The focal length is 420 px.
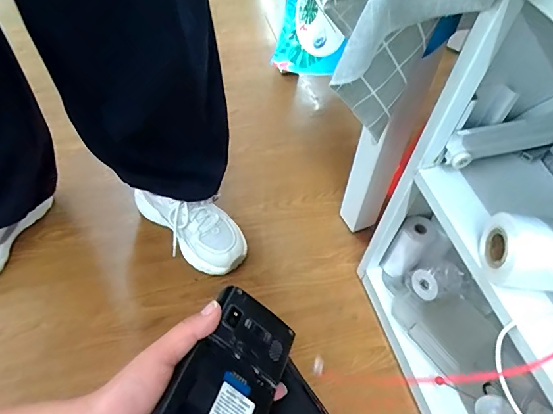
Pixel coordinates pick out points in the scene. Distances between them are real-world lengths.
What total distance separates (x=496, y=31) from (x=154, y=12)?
0.304 metres

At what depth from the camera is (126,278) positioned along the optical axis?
2.376ft

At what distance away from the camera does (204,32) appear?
49.9 cm

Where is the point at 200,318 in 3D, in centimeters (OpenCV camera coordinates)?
(-5.3, 7.8, 28.6)

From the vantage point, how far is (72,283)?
0.705 meters

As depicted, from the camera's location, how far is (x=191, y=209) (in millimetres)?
710

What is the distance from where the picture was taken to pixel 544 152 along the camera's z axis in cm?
51.3

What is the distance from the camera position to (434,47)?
1.598 feet

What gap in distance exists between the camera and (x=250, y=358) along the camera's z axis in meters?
0.299

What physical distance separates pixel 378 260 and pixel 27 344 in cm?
58.4

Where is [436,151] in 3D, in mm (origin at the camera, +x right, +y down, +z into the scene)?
(179, -62, 479)

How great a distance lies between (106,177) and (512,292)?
28.74 inches

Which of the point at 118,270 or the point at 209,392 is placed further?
the point at 118,270

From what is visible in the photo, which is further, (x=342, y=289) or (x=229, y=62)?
(x=229, y=62)

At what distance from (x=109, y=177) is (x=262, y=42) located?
0.584 meters

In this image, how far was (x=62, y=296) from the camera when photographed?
68.6 cm

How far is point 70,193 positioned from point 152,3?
54.0 centimetres

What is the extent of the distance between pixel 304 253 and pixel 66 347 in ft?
1.429

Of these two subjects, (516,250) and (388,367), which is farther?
(388,367)

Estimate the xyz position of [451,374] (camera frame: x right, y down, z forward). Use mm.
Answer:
(244, 236, 594)

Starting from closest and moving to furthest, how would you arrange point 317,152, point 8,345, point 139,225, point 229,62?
1. point 8,345
2. point 139,225
3. point 317,152
4. point 229,62

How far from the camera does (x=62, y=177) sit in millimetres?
821

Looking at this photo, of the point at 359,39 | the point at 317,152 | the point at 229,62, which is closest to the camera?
the point at 359,39
